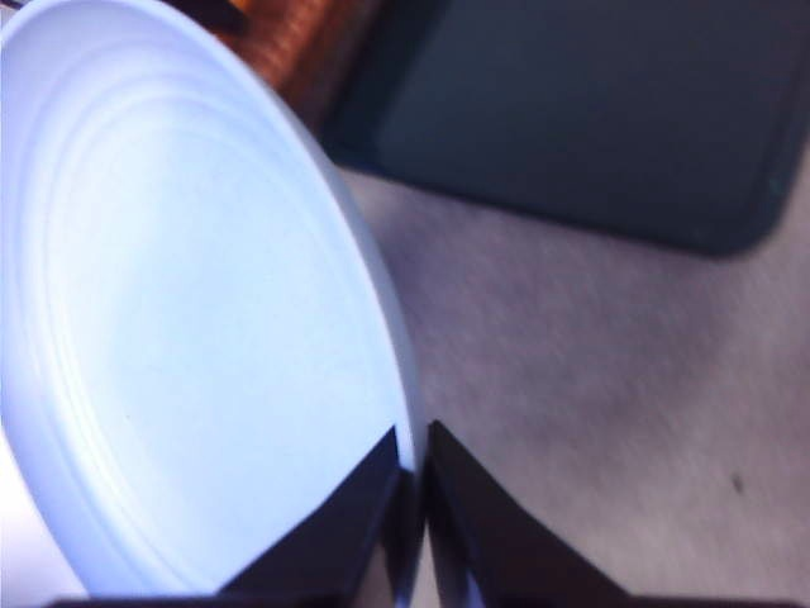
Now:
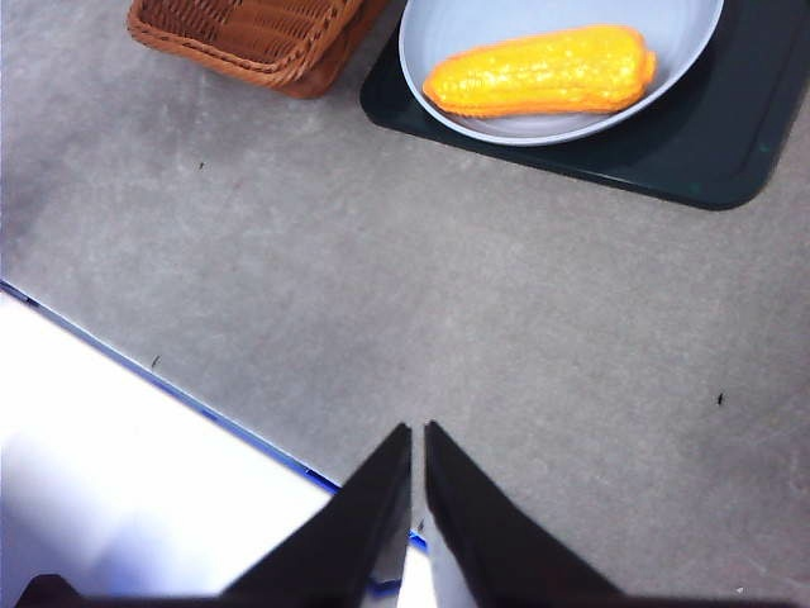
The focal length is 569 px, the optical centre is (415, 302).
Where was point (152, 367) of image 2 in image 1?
hidden
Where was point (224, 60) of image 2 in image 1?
hidden
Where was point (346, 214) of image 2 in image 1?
hidden
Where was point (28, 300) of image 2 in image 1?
out of view
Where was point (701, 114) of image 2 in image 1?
[698, 146]
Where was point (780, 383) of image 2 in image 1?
[802, 464]
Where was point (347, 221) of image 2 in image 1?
hidden
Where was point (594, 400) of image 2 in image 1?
[594, 487]
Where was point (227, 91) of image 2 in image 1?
hidden
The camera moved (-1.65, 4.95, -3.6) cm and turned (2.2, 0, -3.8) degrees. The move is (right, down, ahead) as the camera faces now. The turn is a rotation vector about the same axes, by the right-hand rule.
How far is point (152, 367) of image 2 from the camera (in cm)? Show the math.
Match in image 1: hidden, so can't triangulate
Depth ≈ 39.4 cm
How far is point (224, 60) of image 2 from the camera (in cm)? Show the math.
Match in image 1: hidden, so can't triangulate
Depth ≈ 38.8 cm
